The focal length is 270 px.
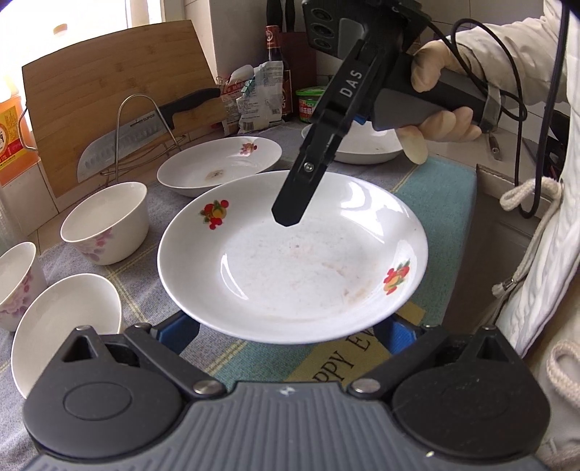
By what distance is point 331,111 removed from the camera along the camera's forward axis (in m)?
0.114

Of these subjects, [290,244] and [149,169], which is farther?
[149,169]

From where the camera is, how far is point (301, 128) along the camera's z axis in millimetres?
542

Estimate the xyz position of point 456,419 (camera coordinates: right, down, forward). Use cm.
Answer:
(3.7, 3.9, 4.1)

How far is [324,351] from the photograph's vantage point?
0.553 feet

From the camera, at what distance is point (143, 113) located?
35.9cm

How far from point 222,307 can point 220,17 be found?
64.0 cm

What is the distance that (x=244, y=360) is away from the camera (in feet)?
0.540

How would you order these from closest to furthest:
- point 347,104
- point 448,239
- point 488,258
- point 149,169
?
point 347,104 < point 448,239 < point 149,169 < point 488,258

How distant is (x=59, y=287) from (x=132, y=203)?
151 mm

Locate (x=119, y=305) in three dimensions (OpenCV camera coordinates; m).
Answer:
(-0.102, 0.038, 0.139)

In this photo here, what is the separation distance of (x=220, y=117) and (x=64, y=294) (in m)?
0.425

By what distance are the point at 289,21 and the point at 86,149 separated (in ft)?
1.905

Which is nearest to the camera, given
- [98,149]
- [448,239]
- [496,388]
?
[496,388]

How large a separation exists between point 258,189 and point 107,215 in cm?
19.8

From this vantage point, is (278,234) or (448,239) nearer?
(278,234)

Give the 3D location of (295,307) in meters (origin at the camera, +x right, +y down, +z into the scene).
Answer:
(0.005, 0.037, 0.154)

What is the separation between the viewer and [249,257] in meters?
0.189

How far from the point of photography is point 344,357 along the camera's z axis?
0.537 ft

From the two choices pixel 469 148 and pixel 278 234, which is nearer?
pixel 278 234

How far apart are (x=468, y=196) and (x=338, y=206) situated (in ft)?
0.768

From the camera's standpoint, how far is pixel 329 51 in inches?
7.40

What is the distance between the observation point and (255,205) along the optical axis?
0.223 metres
